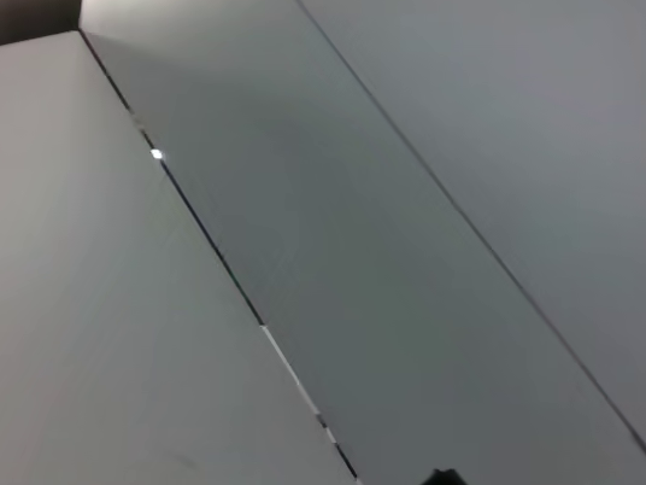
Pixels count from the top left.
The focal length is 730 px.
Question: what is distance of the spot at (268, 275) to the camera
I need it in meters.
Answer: 0.909

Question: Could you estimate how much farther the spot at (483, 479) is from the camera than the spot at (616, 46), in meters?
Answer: 0.270

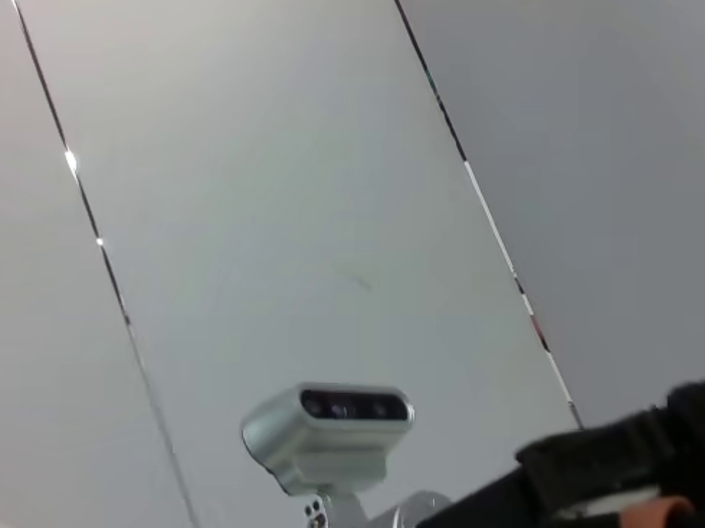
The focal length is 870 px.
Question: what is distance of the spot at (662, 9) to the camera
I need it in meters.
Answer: 0.669

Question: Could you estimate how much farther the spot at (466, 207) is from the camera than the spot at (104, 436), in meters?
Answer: 0.148

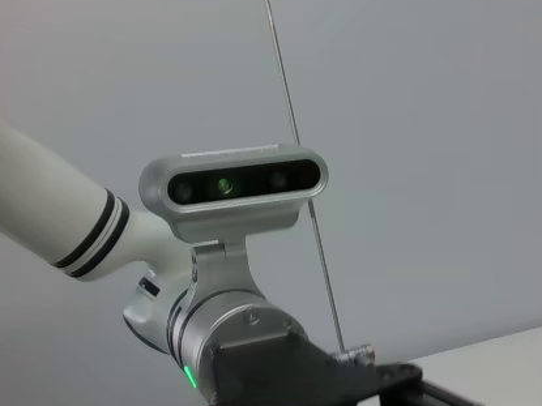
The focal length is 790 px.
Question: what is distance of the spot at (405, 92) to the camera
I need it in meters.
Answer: 0.838

